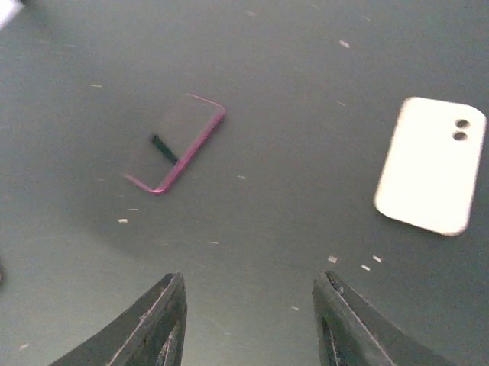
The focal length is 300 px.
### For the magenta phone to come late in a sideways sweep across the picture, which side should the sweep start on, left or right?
right

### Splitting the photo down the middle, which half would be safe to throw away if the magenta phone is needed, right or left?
right

